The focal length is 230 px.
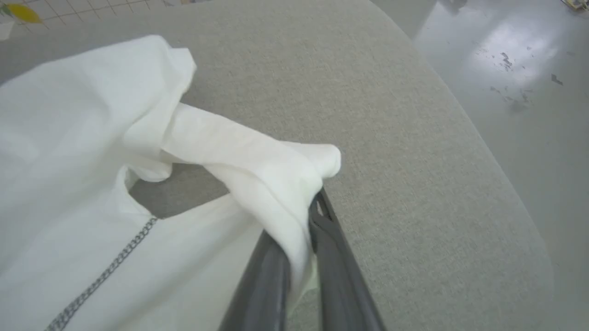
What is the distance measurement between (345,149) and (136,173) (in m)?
0.177

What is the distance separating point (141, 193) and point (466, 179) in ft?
0.936

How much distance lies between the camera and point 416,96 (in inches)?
9.88

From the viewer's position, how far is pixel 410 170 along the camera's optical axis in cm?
20.9

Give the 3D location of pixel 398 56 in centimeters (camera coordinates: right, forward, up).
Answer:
(13.1, 28.0, 13.5)

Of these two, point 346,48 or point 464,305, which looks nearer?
point 464,305

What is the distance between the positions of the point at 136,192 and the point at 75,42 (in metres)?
0.225

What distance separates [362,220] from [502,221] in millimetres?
127

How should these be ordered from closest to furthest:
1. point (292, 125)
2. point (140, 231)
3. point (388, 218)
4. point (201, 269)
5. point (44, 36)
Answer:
point (201, 269) → point (140, 231) → point (388, 218) → point (292, 125) → point (44, 36)

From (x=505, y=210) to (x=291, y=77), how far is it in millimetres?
240

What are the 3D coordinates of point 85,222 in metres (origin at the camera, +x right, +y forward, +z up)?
(-0.148, 0.156, -0.041)

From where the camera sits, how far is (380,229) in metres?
0.184

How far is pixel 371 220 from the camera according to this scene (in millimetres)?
186

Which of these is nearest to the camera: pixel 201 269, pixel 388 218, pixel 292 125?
pixel 201 269

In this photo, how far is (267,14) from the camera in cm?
30.1

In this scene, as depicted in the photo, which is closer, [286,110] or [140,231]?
[140,231]

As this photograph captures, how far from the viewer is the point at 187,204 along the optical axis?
0.174 meters

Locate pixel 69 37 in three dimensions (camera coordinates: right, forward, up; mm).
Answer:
(-273, 260, 156)

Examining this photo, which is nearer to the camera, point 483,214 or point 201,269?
point 201,269

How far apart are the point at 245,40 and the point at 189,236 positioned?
0.229 m

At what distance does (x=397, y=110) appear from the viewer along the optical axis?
24.0 cm

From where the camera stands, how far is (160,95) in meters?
0.163

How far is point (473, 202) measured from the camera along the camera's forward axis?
0.653 feet
